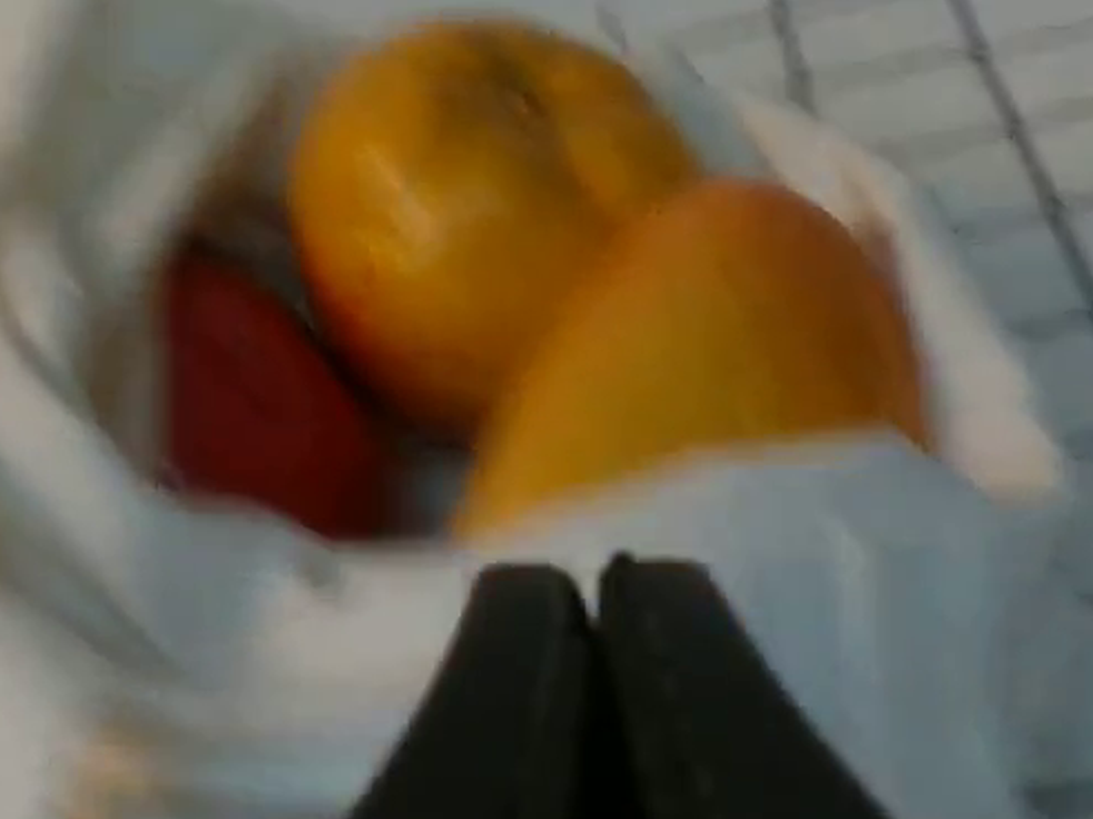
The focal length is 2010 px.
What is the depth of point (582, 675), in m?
0.103
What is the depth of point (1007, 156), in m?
0.471
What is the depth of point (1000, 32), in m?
0.516
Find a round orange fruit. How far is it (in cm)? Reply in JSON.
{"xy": [468, 199], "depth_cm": 36.5}
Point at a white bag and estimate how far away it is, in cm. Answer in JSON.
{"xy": [838, 533], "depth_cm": 28.6}
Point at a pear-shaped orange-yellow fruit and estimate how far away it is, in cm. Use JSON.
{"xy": [713, 352], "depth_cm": 31.7}
